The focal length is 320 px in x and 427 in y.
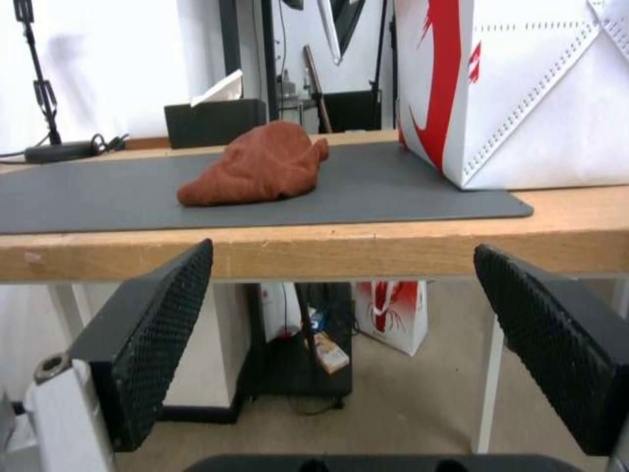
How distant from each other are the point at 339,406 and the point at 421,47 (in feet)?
3.447

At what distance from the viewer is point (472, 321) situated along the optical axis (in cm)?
149.2

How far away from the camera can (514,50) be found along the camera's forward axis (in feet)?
0.810

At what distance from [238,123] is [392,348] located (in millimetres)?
997

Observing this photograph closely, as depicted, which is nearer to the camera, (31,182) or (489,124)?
(489,124)

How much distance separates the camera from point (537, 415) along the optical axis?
1.073m

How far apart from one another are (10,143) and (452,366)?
5.374 ft

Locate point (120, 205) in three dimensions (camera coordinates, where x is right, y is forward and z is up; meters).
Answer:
(-0.203, 0.329, 0.025)

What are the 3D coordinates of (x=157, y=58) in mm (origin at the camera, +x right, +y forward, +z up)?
(-434, 871, 369)

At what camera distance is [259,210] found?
0.275m

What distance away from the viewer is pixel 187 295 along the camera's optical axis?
9.9cm

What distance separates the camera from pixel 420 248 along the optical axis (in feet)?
0.693

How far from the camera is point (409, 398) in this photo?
1180 millimetres

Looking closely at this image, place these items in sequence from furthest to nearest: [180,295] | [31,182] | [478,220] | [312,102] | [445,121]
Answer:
[312,102]
[31,182]
[445,121]
[478,220]
[180,295]

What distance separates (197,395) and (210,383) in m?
0.075

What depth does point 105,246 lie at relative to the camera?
23.7cm

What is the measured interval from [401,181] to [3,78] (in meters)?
1.187

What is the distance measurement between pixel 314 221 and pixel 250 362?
112.7 centimetres

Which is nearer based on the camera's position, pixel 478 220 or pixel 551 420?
pixel 478 220

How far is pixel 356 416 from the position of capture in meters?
1.138

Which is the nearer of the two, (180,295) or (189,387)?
(180,295)

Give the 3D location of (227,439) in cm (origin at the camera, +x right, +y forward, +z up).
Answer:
(-30.9, 110.8, -53.1)

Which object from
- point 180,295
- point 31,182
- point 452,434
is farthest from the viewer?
point 452,434
